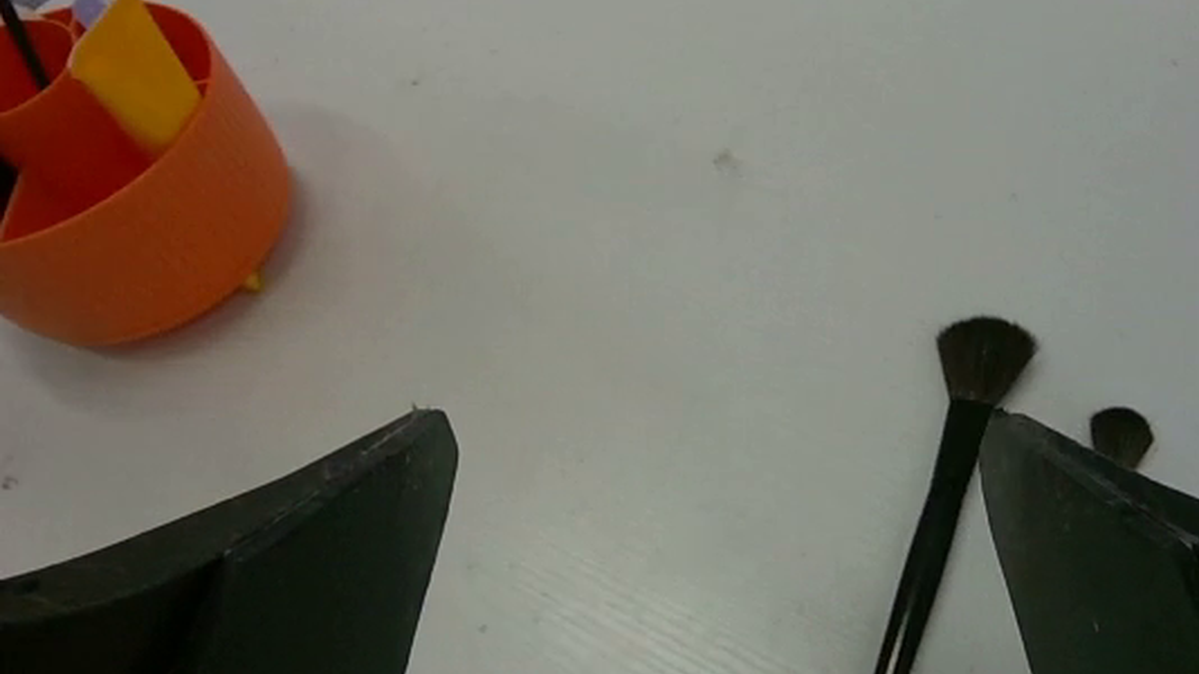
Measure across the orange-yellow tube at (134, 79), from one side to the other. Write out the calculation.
True size ≈ 3.5 cm
Edges: (106, 107), (169, 46)
Size in pixels = √((169 - 106)² + (107 - 46)²) = 88 px
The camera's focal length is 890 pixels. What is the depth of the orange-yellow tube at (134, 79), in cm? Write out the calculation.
Distance from the camera = focal length · true size / size in pixels = 890 · 3.5 / 88 = 35.4 cm
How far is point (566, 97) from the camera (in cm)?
48.3
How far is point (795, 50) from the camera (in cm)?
48.8
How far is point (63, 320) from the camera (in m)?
0.372
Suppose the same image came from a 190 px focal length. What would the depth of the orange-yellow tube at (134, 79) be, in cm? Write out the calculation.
Distance from the camera = focal length · true size / size in pixels = 190 · 3.5 / 88 = 7.6 cm
